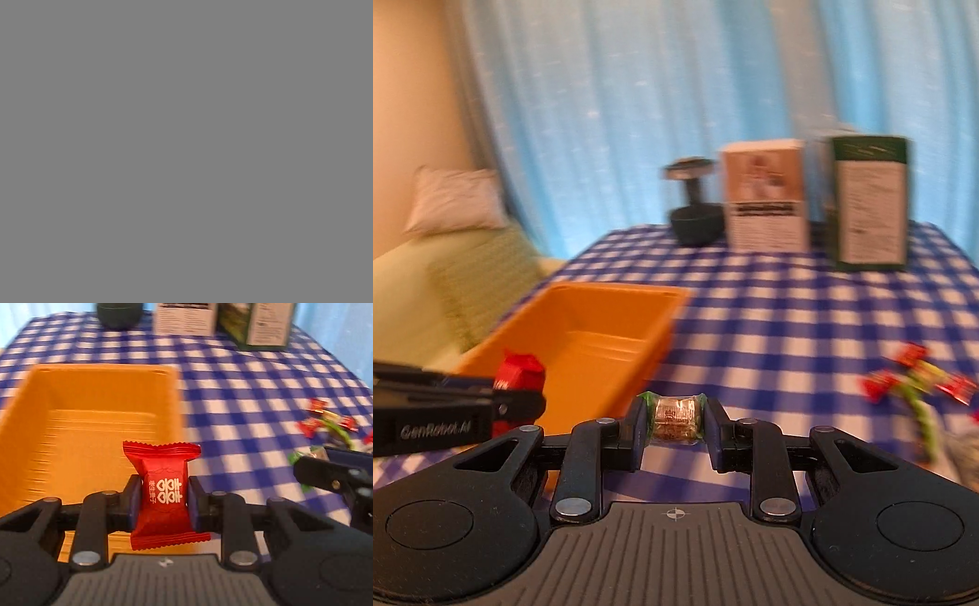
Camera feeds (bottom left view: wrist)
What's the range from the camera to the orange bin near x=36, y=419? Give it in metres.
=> Roughly 0.317 m.
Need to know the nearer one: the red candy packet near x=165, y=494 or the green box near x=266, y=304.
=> The red candy packet sits closer.
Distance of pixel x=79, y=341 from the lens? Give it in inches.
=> Close to 20.0 in.
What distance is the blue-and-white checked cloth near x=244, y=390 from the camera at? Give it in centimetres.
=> That's 43.6 cm.
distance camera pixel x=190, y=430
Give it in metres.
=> It's roughly 0.364 m from the lens.
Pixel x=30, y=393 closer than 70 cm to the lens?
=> Yes.
